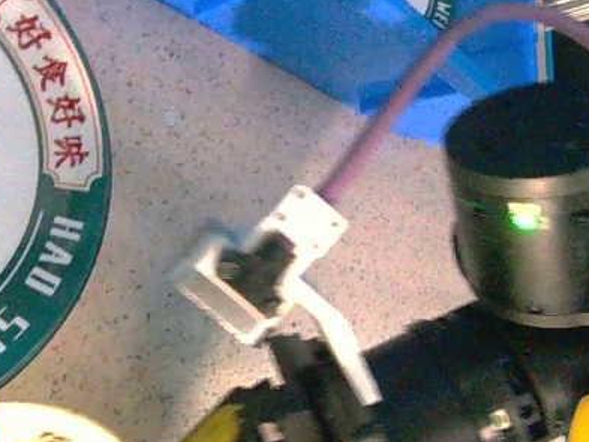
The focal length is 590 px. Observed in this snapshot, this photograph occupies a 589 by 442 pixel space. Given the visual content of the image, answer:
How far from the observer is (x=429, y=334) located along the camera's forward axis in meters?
0.216

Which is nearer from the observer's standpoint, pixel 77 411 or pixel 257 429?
pixel 257 429

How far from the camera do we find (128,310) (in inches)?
9.81

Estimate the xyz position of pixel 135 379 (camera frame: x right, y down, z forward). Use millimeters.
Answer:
(-68, 68, 249)

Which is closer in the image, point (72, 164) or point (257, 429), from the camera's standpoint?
point (257, 429)

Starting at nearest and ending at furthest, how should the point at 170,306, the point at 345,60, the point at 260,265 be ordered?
the point at 260,265, the point at 170,306, the point at 345,60

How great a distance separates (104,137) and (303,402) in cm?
12.4

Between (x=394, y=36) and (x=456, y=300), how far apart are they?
298 millimetres

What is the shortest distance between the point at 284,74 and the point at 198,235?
12.3 cm

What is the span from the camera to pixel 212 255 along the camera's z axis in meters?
0.187

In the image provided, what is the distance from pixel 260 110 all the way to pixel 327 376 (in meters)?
0.175

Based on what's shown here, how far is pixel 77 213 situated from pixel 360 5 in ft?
0.482

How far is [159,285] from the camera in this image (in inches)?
10.37

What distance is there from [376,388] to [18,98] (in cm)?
16.6

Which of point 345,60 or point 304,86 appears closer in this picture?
point 345,60

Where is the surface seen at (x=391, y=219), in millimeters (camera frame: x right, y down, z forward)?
(72, -1, 438)

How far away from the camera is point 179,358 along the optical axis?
268 mm

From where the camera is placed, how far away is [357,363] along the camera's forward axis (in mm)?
191

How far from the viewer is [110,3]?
0.836ft

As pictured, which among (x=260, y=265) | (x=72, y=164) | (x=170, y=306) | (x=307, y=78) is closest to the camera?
(x=260, y=265)

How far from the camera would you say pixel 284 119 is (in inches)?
13.64

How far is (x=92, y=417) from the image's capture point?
9.10 inches

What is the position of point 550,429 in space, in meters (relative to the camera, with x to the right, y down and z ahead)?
(0.088, 0.071, 0.204)
